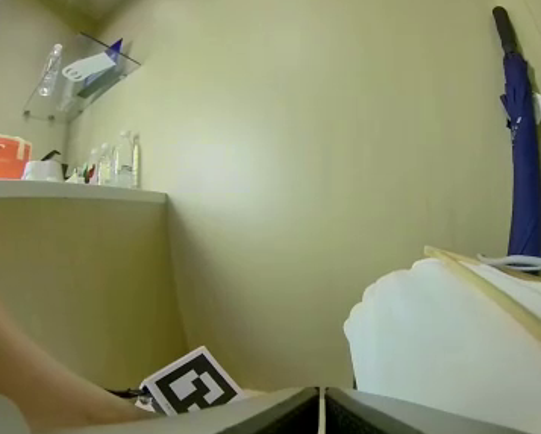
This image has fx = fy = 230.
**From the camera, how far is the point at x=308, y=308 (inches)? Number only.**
18.2

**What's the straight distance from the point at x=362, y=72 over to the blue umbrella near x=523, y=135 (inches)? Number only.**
13.3

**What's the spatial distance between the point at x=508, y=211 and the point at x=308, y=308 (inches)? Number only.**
18.2

